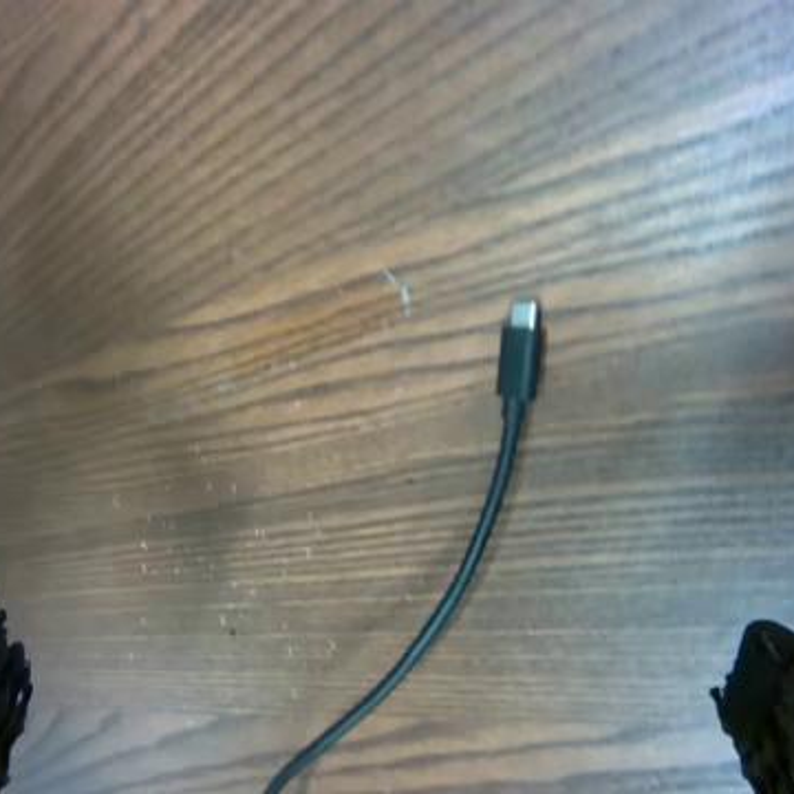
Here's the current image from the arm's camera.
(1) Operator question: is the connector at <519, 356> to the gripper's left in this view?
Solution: No
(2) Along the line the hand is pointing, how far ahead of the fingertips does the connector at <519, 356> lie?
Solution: About 112 millimetres along the axis.
